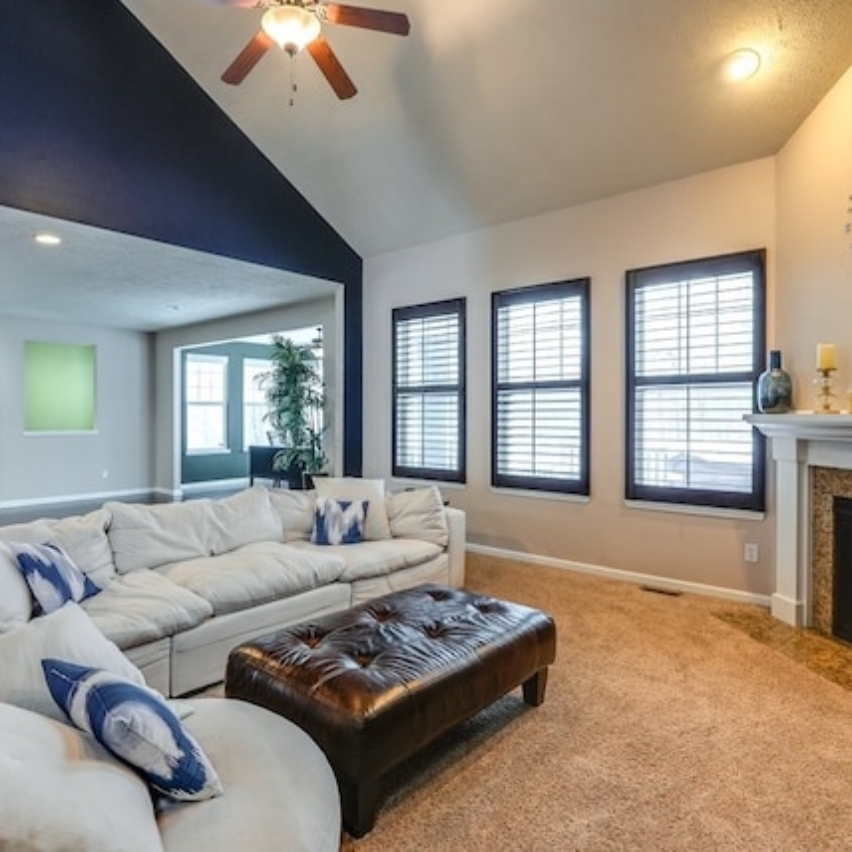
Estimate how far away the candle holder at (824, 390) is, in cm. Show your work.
Edges: (826, 362), (826, 413)
Real span: about 29.6 cm
Apparent span = 413 - 362 = 51 px
Focal length: about 600 px
Depth = focal length * real span / apparent span = 600 * 29.6 / 51 = 348.2 cm
